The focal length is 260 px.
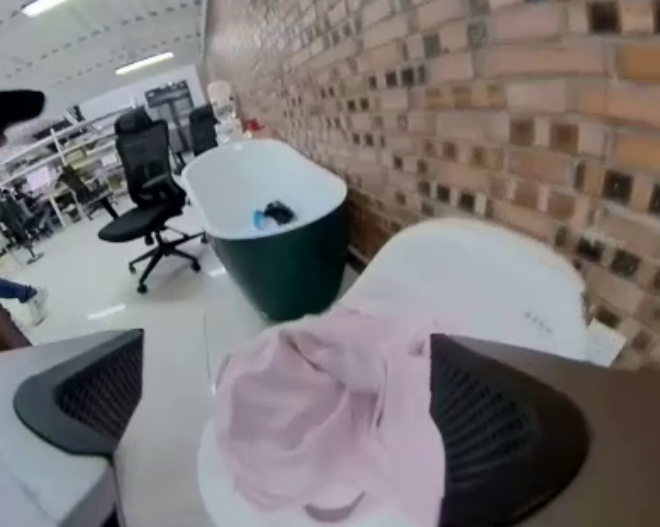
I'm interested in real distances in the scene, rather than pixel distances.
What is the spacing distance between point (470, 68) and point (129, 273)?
2.27m

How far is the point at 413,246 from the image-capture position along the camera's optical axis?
0.48 m

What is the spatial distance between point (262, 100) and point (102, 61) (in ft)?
15.46

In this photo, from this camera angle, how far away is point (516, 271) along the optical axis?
33.7 centimetres

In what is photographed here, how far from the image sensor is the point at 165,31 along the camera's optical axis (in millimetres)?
2714

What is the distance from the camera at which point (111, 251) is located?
6.715 ft

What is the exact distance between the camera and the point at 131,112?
124.3 cm

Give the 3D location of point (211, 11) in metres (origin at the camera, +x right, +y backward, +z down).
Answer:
(-1.301, -1.853, -2.888)

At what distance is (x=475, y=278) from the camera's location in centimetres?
37.0

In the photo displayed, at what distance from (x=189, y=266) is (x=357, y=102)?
4.915ft

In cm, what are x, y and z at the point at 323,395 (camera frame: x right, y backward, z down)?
(-0.5, -32.1, 16.9)

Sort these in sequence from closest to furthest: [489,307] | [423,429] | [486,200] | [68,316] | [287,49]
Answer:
[423,429] < [489,307] < [486,200] < [287,49] < [68,316]

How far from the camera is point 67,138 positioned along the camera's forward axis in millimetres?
3250

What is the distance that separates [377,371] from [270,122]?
1.84 meters

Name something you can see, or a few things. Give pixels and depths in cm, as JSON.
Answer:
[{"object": "pink garment", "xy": [324, 422], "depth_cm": 30.1}]

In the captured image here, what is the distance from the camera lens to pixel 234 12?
4.128ft

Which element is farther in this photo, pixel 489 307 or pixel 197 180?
pixel 197 180

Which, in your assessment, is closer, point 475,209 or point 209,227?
point 475,209
